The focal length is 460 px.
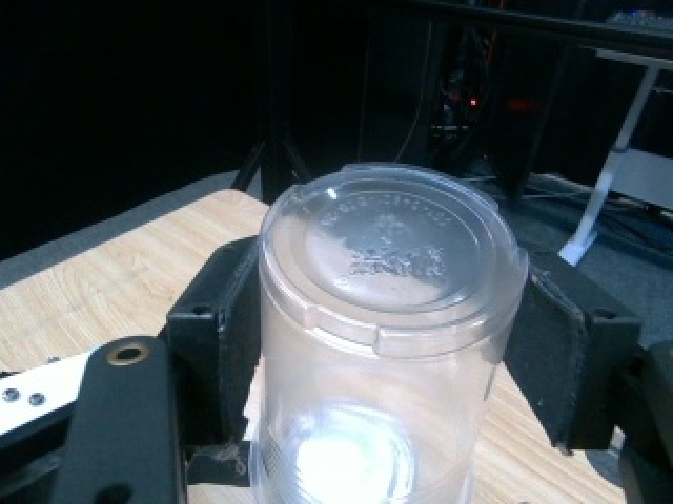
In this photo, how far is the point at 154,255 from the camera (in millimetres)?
532

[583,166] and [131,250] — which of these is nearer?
[131,250]

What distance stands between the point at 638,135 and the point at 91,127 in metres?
1.64

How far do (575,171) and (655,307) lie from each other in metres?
0.78

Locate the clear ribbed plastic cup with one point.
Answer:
[383,347]

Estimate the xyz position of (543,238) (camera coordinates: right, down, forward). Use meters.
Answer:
(0.769, -0.051, 1.697)

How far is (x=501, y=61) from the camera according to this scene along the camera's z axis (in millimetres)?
1868

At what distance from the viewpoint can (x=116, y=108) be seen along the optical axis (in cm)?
120.9

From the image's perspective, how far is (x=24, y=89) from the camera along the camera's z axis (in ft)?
3.40

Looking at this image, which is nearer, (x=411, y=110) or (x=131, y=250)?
(x=131, y=250)

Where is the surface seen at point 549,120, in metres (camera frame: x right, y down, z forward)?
(0.914, -0.563, 1.954)

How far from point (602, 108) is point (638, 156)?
534 millimetres

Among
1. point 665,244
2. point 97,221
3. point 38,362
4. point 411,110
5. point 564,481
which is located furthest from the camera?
point 665,244

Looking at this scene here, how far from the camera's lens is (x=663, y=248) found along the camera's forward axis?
5.458 feet

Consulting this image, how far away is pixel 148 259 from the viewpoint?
1.720 ft

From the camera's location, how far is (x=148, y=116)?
4.207 ft

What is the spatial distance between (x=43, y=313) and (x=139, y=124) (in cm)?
96.4

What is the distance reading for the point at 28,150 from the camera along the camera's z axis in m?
1.10
